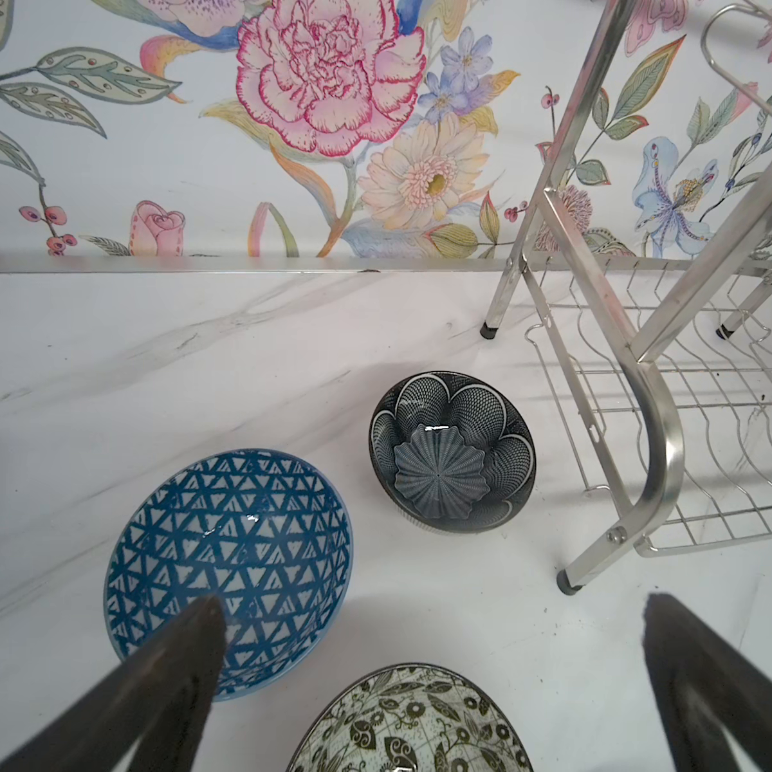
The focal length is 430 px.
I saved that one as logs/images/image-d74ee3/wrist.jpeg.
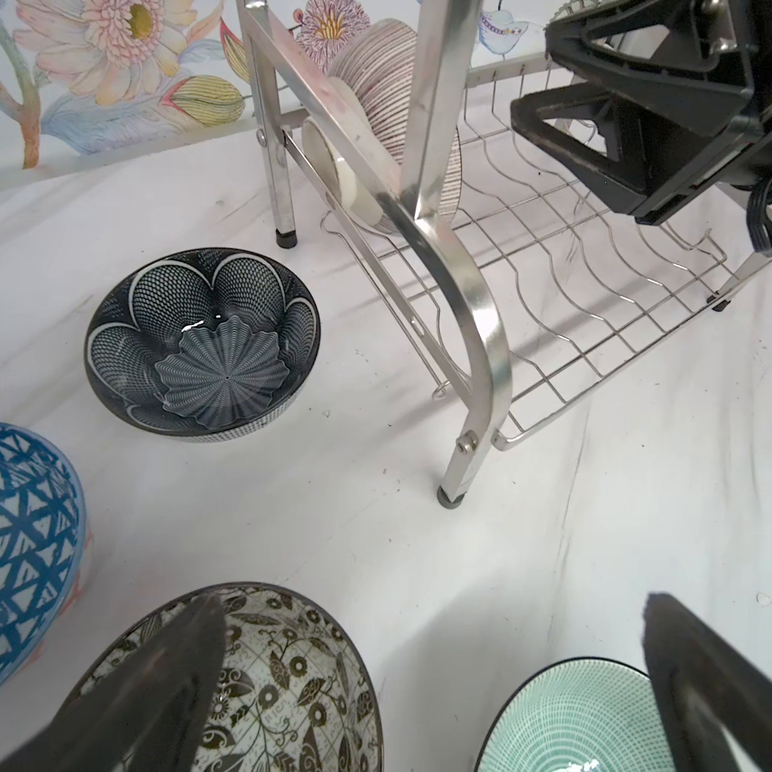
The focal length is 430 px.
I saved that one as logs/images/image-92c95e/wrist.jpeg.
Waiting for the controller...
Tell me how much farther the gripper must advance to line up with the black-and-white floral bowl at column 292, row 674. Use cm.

6.1 centimeters

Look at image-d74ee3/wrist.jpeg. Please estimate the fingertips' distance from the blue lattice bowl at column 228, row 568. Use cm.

21.7 centimeters

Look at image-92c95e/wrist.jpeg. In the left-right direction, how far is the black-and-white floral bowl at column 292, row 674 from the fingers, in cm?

Left: 6.5 centimeters

